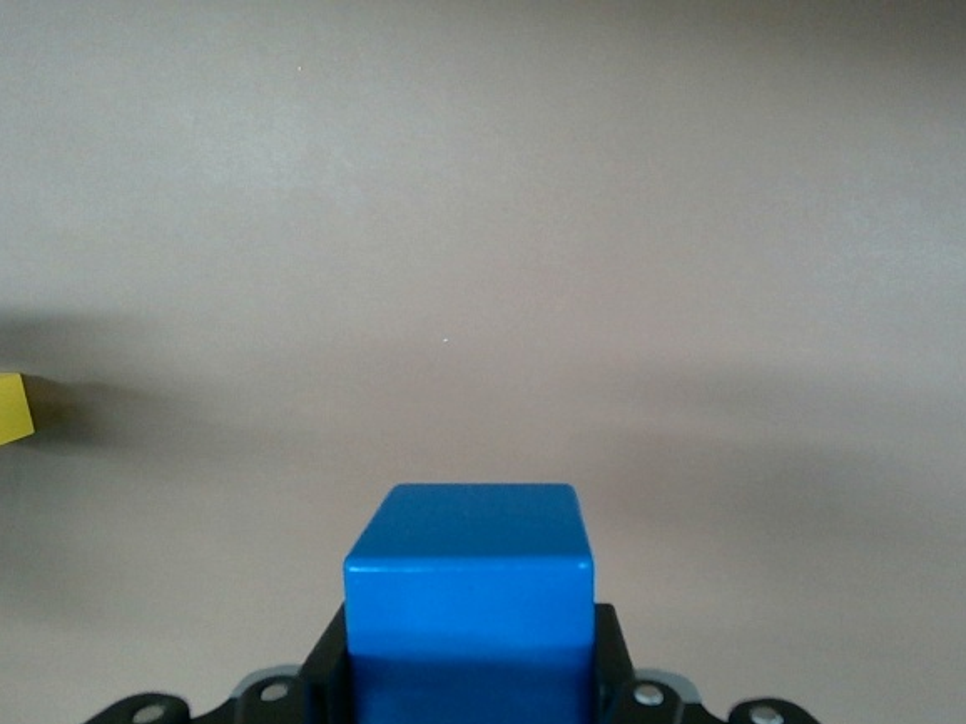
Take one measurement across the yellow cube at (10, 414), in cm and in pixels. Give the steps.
Actual span: about 5.2 cm
Edge pixels: (10, 373), (10, 440)
Apparent span = 440 - 373 = 67 px
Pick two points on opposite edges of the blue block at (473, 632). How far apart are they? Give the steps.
Actual span: about 4.8 cm
Edge pixels: (348, 632), (594, 632)
Apparent span = 594 - 348 = 246 px
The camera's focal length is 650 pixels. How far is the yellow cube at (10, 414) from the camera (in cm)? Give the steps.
Distance from the camera = focal length * actual span / apparent span = 650 * 5.2 / 67 = 50.4 cm
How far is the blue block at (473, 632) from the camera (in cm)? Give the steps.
Distance from the camera = focal length * actual span / apparent span = 650 * 4.8 / 246 = 12.7 cm
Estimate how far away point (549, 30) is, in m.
0.437
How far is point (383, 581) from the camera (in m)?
0.124
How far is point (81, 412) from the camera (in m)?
0.511
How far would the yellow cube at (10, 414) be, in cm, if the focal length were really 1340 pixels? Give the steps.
Distance from the camera = focal length * actual span / apparent span = 1340 * 5.2 / 67 = 104.0 cm
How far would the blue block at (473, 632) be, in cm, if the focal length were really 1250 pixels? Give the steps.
Distance from the camera = focal length * actual span / apparent span = 1250 * 4.8 / 246 = 24.4 cm
